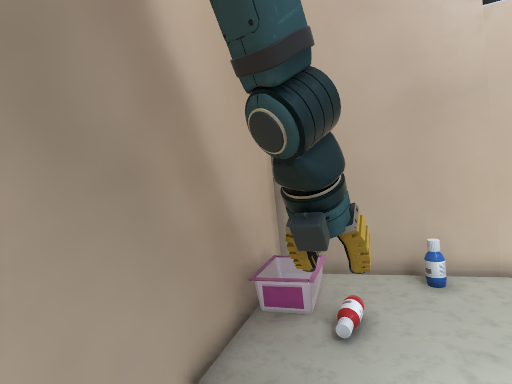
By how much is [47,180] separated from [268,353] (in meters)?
0.324

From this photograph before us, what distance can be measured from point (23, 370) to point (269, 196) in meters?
0.522

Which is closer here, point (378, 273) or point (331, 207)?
point (331, 207)

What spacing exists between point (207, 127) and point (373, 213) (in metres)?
0.403

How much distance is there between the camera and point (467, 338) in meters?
0.366

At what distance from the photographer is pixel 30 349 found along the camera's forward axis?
0.192m

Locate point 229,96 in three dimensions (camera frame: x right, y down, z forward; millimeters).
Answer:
(-47, -168, 510)

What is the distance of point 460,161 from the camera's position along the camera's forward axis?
1.837 feet

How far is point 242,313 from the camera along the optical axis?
487mm

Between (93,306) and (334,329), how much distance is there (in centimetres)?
32.4

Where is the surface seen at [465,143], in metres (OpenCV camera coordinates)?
(0.400, -0.093, 0.555)

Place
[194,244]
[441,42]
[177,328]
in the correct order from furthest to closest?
[441,42] → [194,244] → [177,328]

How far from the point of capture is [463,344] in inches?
14.00

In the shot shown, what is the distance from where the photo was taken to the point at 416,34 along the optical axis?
569 mm

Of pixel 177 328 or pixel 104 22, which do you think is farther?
pixel 177 328

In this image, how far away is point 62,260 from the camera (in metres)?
0.216

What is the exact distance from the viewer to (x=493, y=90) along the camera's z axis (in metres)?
0.532

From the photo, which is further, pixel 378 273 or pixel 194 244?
pixel 378 273

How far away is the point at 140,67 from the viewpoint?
310mm

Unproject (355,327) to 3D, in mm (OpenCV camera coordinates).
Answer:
(137, 187, 402)

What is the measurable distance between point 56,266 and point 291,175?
0.664 ft

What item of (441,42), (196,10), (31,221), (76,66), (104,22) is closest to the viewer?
(31,221)

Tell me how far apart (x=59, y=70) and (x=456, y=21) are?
656mm
